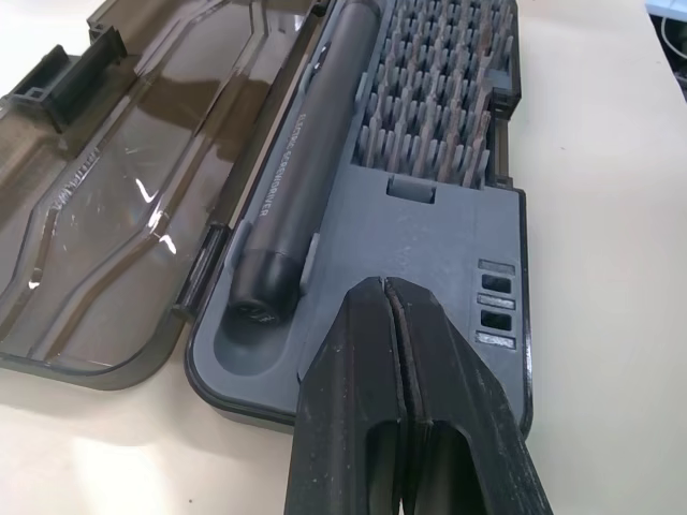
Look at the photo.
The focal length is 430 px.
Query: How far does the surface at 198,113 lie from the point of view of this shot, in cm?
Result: 15.2 centimeters
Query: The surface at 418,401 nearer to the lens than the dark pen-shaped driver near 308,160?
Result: yes
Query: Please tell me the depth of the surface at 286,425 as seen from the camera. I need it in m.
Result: 0.092 meters
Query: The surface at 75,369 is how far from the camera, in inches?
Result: 4.1 inches
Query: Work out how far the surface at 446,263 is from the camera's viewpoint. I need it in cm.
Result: 11.0 centimeters
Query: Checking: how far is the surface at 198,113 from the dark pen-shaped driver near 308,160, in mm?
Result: 61 millimeters
